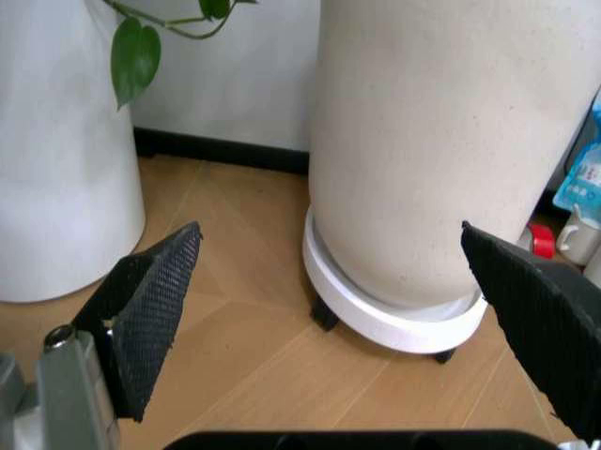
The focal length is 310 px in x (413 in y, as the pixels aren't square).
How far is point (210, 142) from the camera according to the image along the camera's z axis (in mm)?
971

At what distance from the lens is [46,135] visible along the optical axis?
1.569 ft

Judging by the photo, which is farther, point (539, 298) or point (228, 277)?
point (228, 277)

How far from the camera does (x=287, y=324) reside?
0.620 metres

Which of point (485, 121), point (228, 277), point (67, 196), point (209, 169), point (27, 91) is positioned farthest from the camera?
point (209, 169)

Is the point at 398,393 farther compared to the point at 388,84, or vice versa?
the point at 398,393

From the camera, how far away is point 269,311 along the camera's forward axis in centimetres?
63.7

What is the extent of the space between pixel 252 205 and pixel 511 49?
670mm

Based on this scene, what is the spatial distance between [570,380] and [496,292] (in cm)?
2.9

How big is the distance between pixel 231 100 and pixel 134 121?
32.3 cm

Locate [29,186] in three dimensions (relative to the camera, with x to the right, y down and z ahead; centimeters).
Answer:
(-44.2, -5.2, 49.2)

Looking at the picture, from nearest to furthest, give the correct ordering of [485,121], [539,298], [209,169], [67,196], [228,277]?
[539,298], [485,121], [67,196], [228,277], [209,169]

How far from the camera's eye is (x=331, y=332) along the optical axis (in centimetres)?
61.8

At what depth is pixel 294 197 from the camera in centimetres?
91.2

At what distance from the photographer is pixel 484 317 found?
0.677 metres

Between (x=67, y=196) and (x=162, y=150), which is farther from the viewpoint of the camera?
(x=162, y=150)

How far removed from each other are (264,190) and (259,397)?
50.5cm

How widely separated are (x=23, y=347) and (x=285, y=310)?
1.567ft

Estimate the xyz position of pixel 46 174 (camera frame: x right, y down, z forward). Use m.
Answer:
(-0.420, -0.066, 0.499)

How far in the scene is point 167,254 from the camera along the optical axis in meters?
0.100

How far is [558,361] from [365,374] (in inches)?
20.62

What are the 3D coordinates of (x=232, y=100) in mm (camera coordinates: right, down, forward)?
(-201, -291, 924)

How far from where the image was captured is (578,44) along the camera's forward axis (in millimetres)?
312
